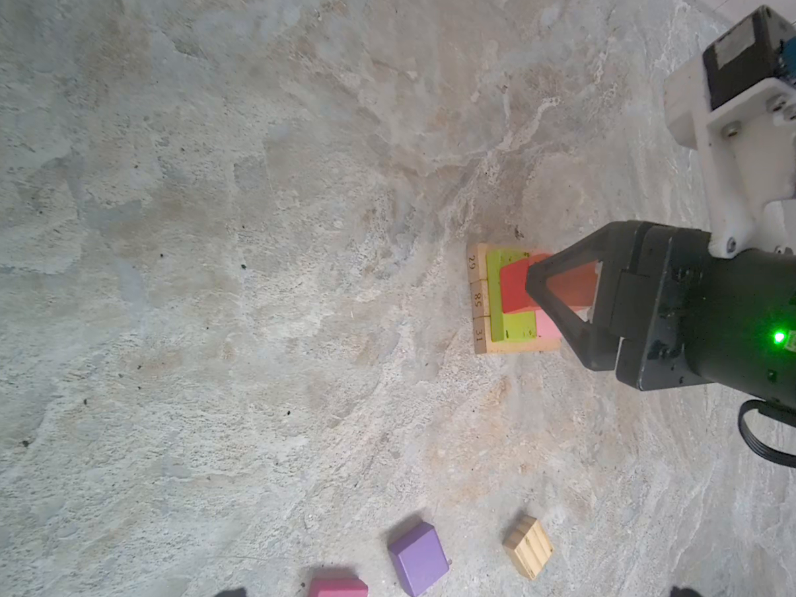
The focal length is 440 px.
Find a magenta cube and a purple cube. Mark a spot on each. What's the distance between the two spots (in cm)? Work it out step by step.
Magenta cube: at (340, 595), depth ≈ 24.8 cm
Purple cube: at (415, 551), depth ≈ 27.7 cm
Offset across the image ≈ 4.0 cm
Depth offset = 27.7 - 24.8 = 2.9 cm
Straight-line distance = sqrt(offset across the image^2 + depth offset^2) = sqrt(4.0^2 + 2.9^2) = 4.9 cm
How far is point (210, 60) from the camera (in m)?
0.243
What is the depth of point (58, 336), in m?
0.201
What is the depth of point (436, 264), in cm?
31.3
